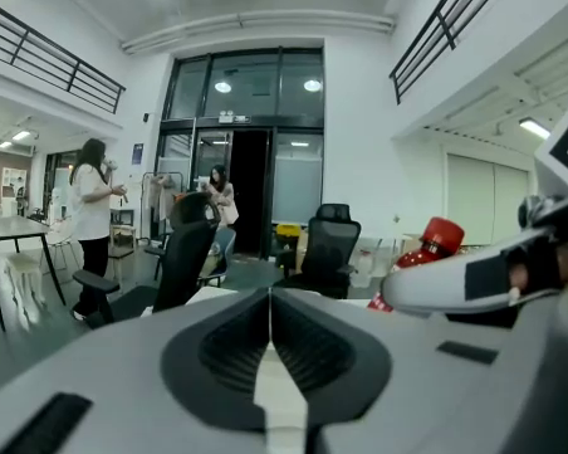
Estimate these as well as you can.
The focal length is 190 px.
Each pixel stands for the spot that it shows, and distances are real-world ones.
direct distance pixel [444, 184]–pixel [245, 268] ... 3.85 m.
pixel [407, 208] / pixel [162, 218] distance ... 4.31 m.
camera depth of pixel [444, 184] ... 2.93 m.
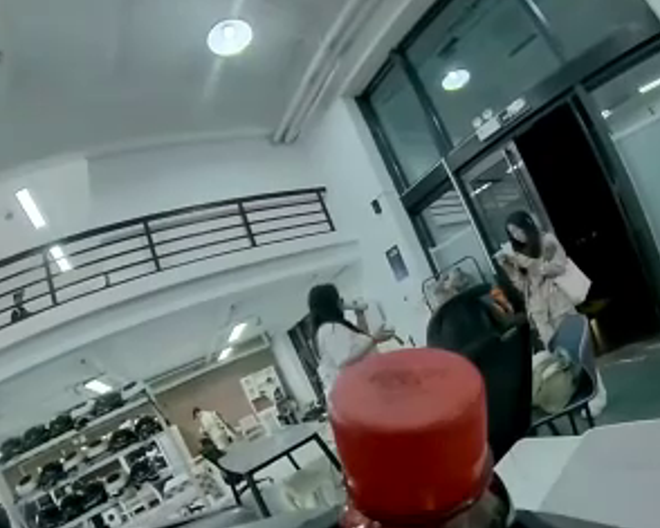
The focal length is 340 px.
direct distance pixel [160, 223]–pixel [459, 499] ... 4.99 m.
pixel [557, 77] / pixel [396, 48] distance ... 2.31 m.
camera depth of pixel [593, 306] ... 2.54 m.
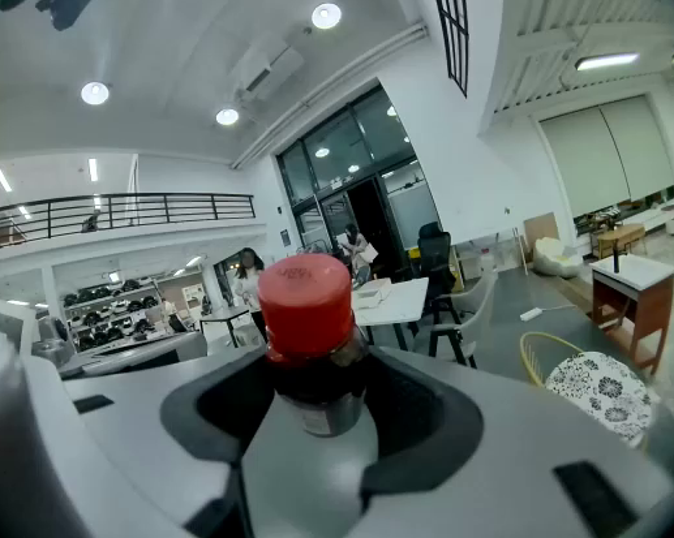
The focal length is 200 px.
direct distance pixel [432, 98]–pixel [488, 255] ... 3.06 m.
pixel [483, 180] / pixel [471, 339] distance ... 3.28 m.
camera depth of pixel [471, 339] ... 0.90 m.
